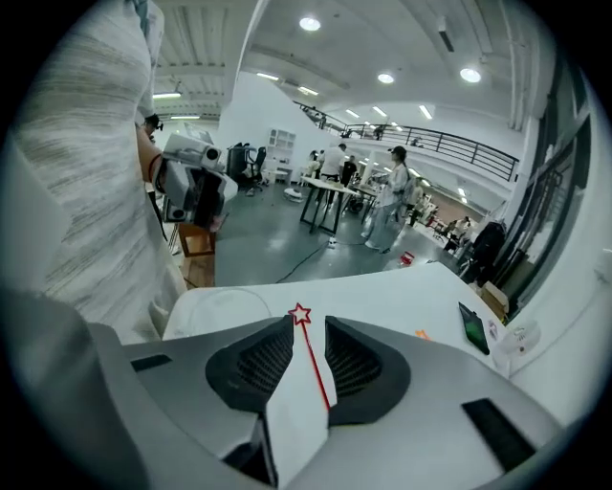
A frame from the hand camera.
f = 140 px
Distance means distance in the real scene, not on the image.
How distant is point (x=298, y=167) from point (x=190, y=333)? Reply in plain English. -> A straight line from point (x=190, y=333) to point (x=298, y=167) would be 5607 millimeters long.
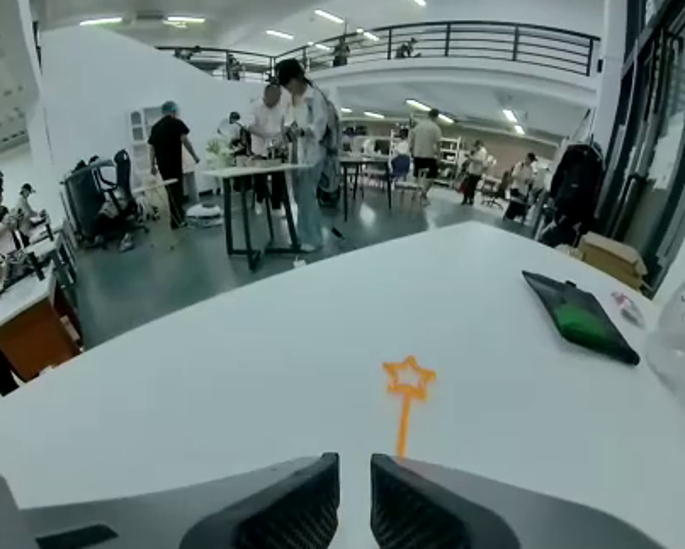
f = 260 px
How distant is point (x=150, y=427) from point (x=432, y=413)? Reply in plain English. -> A straight line from point (x=432, y=413) to point (x=150, y=427) would be 212 millimeters long.
